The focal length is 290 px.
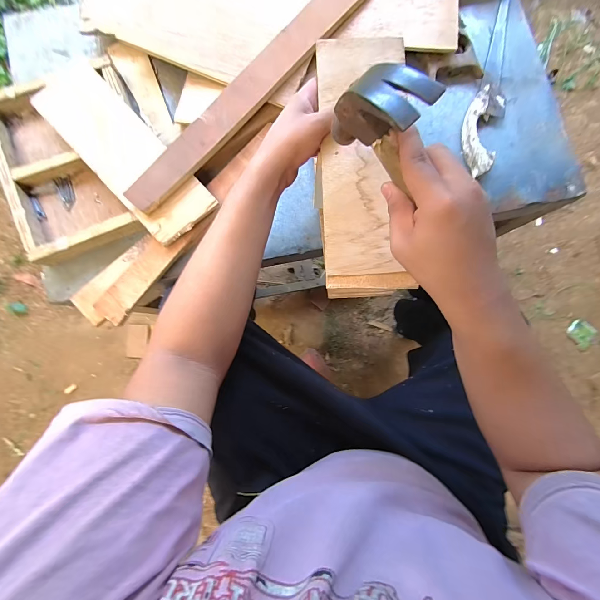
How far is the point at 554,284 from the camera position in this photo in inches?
41.05

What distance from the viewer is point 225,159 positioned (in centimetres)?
47.0

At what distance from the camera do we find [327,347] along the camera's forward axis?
105.2 centimetres

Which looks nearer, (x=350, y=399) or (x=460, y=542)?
(x=460, y=542)

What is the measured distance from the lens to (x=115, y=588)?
15.9 centimetres

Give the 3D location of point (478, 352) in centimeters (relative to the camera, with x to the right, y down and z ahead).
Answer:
(17.1, 5.1, 27.9)

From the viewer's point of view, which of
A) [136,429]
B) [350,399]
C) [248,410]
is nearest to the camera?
[136,429]

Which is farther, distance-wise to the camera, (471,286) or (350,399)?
(350,399)

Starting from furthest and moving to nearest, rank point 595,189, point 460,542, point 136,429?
point 595,189 → point 460,542 → point 136,429

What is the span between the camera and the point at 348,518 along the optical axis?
276mm

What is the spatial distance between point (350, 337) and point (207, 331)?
78.9 centimetres

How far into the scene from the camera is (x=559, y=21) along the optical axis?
3.526 ft

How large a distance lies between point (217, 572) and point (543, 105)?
791 mm

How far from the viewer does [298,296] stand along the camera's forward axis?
1.021 metres

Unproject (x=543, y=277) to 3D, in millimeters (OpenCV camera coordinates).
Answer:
(901, -83, 1075)

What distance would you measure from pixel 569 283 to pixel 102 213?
54.37 inches

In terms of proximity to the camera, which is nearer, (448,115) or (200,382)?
(200,382)

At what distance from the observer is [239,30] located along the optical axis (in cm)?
47.5

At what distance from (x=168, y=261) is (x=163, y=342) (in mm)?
194

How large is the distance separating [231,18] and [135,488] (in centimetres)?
65.3

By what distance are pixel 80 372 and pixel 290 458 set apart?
3.099 ft

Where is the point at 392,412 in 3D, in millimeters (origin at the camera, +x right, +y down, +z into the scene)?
(164, 199, 516)

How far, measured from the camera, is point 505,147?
1.659 feet
